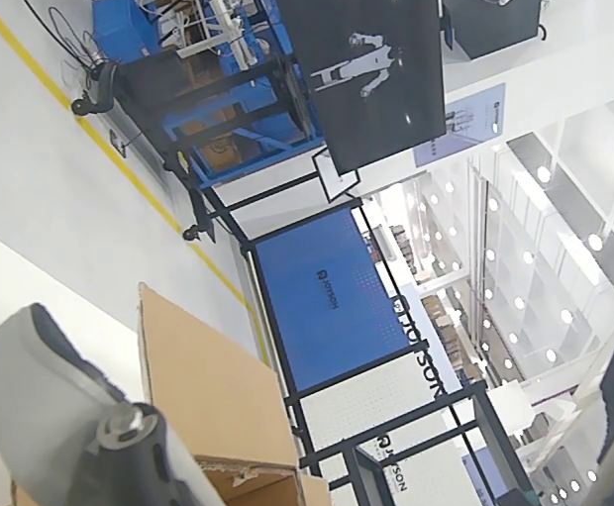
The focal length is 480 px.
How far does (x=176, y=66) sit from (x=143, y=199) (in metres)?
0.711

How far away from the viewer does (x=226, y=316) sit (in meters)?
3.252

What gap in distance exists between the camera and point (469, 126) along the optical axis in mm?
3960

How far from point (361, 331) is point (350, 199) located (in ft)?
4.077

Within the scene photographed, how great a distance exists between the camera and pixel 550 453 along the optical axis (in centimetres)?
669.7

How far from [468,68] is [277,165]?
1715 millimetres

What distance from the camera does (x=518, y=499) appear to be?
444 millimetres

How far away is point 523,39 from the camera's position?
3.660 meters

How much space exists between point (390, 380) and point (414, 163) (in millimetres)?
1881

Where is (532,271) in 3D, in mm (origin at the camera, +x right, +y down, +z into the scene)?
(3414, 267, 6784)

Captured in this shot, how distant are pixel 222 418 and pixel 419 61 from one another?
2.777 m

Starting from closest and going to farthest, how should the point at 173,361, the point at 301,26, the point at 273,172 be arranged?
1. the point at 173,361
2. the point at 301,26
3. the point at 273,172

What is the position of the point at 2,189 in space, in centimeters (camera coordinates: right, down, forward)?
(-95.1, -19.7, 167.6)

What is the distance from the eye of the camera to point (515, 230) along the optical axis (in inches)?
267.39

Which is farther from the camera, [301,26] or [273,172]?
[273,172]

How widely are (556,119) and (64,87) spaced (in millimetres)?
3853

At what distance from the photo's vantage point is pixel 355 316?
3.715 meters

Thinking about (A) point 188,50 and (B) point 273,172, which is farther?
(B) point 273,172

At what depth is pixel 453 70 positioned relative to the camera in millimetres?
3757

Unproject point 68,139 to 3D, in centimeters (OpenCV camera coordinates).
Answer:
(-99.6, -47.8, 223.4)

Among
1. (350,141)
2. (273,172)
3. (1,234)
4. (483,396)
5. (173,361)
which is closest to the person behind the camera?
(173,361)

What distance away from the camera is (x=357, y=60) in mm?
2694

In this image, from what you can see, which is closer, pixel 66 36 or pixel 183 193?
pixel 66 36
